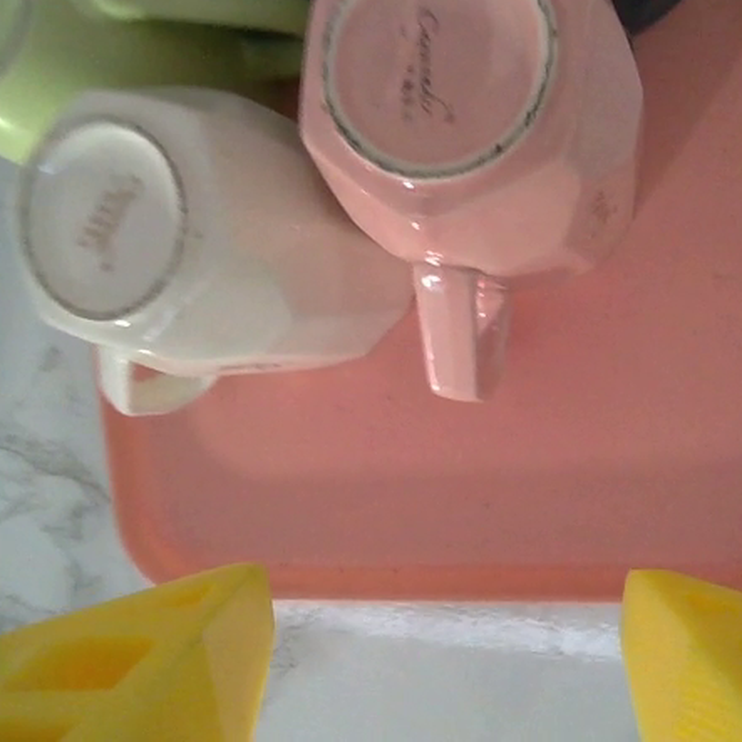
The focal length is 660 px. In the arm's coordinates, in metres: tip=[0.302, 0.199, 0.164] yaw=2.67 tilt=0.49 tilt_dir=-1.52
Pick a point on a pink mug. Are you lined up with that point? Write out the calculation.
Pink mug: pixel (461, 106)
Spot straight below the gripper: (555, 441)
Gap right in the image ≈ -0.006 m
Gap up in the image ≈ 0.081 m
Image right, in the arm's axes = (cos(yaw), sin(yaw)) = (cos(2.67), sin(2.67)) = (-0.891, 0.454)
Image up, in the arm's axes = (-sin(yaw), cos(yaw)) = (-0.454, -0.891)
Move = gap right × image right + gap up × image up = -0.006 × (-0.891, 0.454) + 0.081 × (-0.454, -0.891) = (-0.031, -0.075) m
Goal = tip + move = (0.302, 0.199) + (-0.031, -0.075) = (0.271, 0.124) m
Length of the move = √((-0.031)² + (-0.075)²) = 0.081 m
Lined up (within 0.02 m)? 0.081 ≥ 0.02, so no
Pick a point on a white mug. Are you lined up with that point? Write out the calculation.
White mug: pixel (185, 240)
Spot straight below the gripper: (555, 441)
Gap right in the image ≈ -0.068 m
Gap up in the image ≈ 0.058 m
Image right, in the arm's axes = (cos(yaw), sin(yaw)) = (cos(2.67), sin(2.67)) = (-0.891, 0.454)
Image up, in the arm's axes = (-sin(yaw), cos(yaw)) = (-0.454, -0.891)
Move = gap right × image right + gap up × image up = -0.068 × (-0.891, 0.454) + 0.058 × (-0.454, -0.891) = (0.034, -0.083) m
Goal = tip + move = (0.302, 0.199) + (0.034, -0.083) = (0.336, 0.116) m
Length of the move = √(0.034² + (-0.083)²) = 0.090 m
Lined up (within 0.02 m)? 0.090 ≥ 0.02, so no
